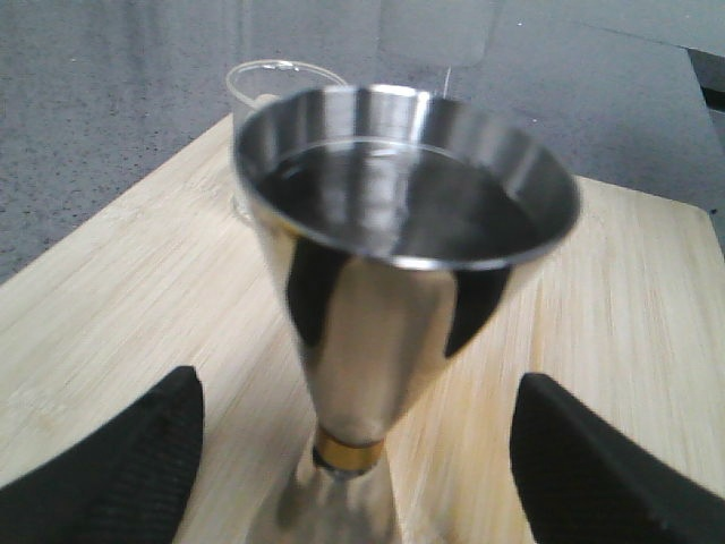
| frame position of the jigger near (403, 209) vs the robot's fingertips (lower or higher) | higher |
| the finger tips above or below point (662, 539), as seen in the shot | above |
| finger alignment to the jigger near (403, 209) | right by 0.7 centimetres, then up by 4.5 centimetres |
